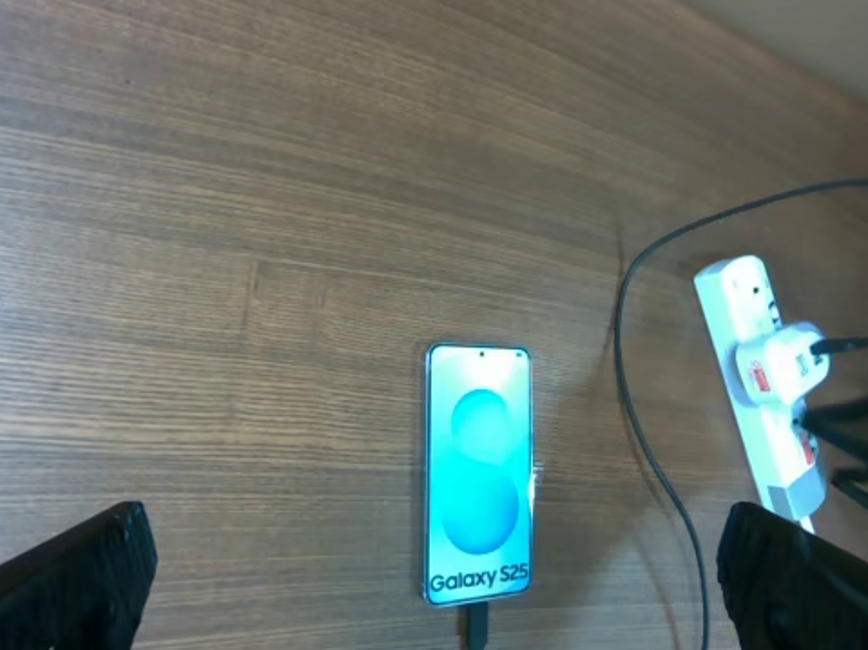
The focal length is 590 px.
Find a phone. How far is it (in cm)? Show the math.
Pixel: (481, 435)
Edges: (477, 600), (479, 347)
Size in pixels = √((479 - 477)² + (600 - 347)²) = 253 px
True size ≈ 14.5 cm
Depth = focal length · true size / size in pixels = 590 · 14.5 / 253 = 33.8 cm
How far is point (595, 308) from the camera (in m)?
0.407
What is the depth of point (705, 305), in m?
0.452
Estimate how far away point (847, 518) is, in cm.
51.2
